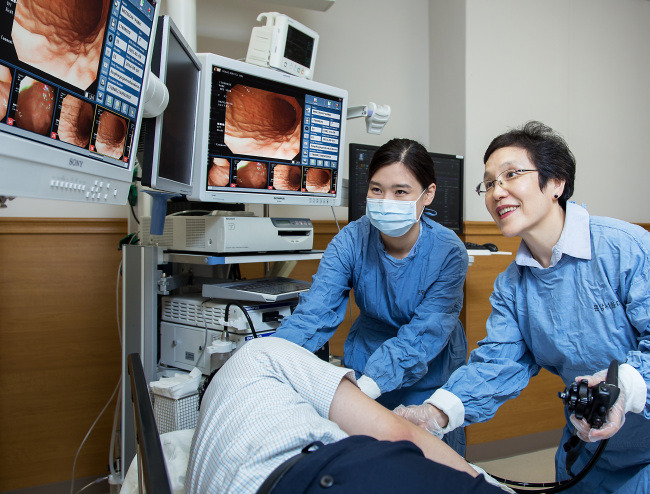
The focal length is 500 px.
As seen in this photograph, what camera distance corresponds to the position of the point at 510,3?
279cm

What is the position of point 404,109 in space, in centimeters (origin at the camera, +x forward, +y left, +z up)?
(297, -47, 82)

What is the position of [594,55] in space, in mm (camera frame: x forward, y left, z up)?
(3084, -1661, 1180)

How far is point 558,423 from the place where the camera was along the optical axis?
2912mm

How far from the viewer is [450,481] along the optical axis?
2.26 feet

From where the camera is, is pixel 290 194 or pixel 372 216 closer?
pixel 372 216

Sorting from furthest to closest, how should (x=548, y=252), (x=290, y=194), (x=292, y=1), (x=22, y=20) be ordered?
(x=292, y=1) → (x=290, y=194) → (x=548, y=252) → (x=22, y=20)

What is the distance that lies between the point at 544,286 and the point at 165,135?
3.57ft

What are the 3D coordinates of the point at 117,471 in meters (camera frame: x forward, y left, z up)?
(1.74, 0.72, -0.78)

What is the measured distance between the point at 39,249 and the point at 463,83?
2251 mm

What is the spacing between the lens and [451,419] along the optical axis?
114 cm

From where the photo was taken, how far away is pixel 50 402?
2.18 m

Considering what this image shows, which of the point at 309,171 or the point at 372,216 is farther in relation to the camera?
the point at 309,171

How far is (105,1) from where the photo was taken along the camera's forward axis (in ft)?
3.23

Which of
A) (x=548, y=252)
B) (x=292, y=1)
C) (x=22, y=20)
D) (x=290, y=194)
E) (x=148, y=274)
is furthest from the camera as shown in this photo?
(x=292, y=1)

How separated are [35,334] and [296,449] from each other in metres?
1.79

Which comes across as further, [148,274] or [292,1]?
[292,1]

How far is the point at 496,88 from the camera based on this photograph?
2775mm

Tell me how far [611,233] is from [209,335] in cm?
114

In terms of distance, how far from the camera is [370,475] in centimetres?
70

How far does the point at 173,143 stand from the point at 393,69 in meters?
1.82

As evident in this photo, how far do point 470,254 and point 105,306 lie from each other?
1650mm

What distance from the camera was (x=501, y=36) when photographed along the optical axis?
9.11ft
